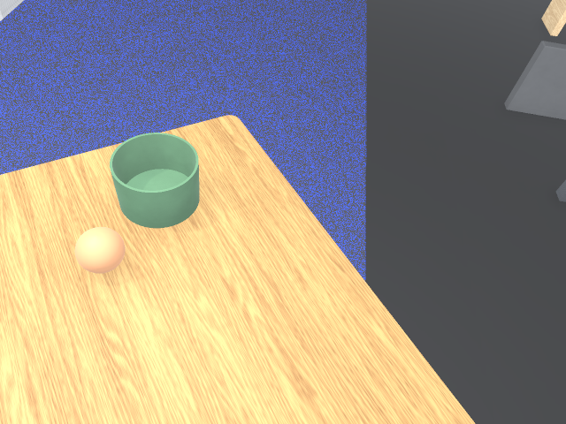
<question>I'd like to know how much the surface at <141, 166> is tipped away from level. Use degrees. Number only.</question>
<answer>89</answer>
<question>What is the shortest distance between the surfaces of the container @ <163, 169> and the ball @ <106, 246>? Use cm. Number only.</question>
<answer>4.2</answer>
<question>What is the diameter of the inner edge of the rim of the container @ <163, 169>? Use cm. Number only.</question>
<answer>10.7</answer>
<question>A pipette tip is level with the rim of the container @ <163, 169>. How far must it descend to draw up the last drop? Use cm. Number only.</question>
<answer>6.7</answer>
